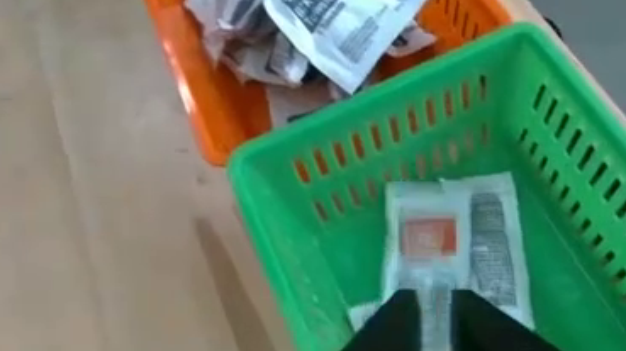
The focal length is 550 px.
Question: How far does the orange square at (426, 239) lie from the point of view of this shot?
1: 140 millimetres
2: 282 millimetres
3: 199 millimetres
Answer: 3

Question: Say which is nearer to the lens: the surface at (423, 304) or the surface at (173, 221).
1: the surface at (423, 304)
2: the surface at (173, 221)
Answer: 1

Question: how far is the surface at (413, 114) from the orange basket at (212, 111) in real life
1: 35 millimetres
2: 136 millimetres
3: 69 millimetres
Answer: 3

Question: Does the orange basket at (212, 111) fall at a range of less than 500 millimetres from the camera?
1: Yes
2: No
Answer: 1

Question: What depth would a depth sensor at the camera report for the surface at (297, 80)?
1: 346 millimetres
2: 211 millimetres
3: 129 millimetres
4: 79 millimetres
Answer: 2

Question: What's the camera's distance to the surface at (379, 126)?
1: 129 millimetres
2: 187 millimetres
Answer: 2

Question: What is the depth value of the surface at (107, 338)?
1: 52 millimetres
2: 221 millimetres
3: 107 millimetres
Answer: 2

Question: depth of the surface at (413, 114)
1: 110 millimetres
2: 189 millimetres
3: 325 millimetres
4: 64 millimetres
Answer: 2

